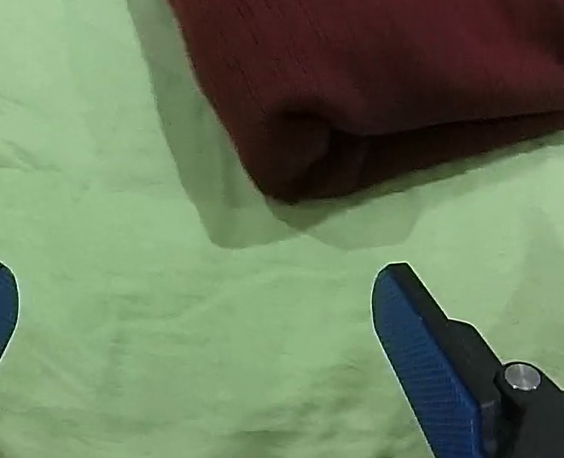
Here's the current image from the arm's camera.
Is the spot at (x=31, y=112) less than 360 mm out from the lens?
yes
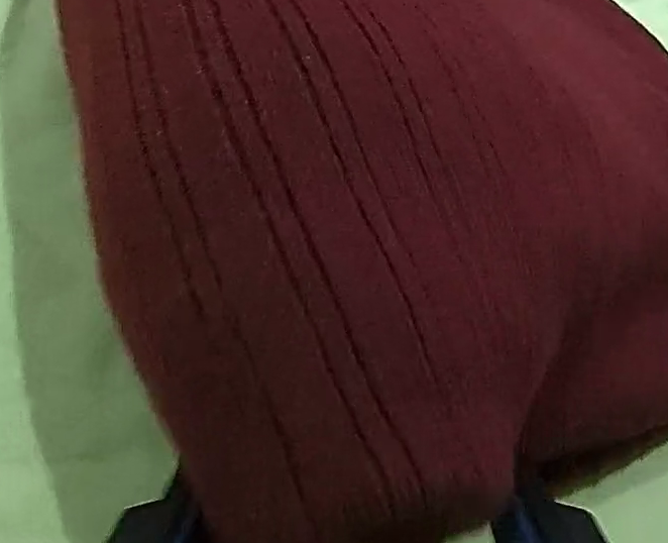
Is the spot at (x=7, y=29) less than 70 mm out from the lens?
no
